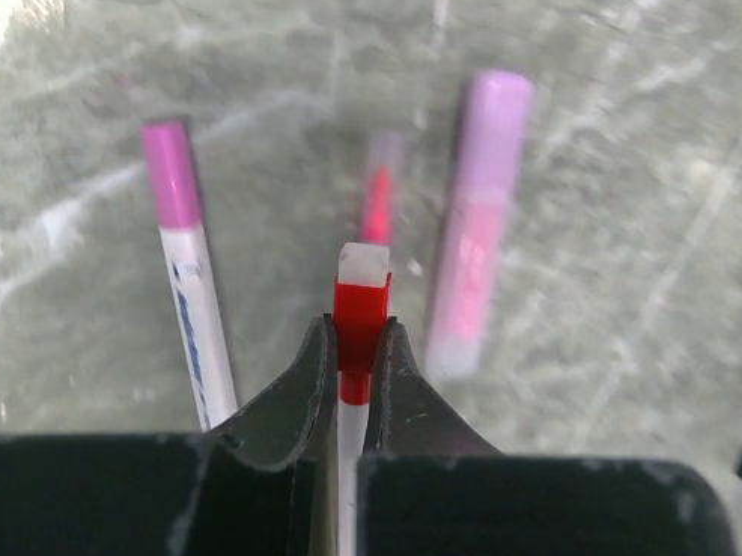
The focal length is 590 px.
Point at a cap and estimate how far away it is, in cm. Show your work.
Pixel: (163, 139)
Endpoints: (161, 122), (182, 228)
Apparent size = √((182 - 161)² + (228 - 122)²) = 108 px
True size ≈ 3.1 cm
Depth = focal length × true size / apparent size = 590 × 3.1 / 108 = 16.9 cm
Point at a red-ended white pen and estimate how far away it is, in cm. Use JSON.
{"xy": [360, 302], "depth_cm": 13.8}
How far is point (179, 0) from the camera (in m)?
0.17
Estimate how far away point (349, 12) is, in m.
0.19
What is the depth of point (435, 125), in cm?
21.5
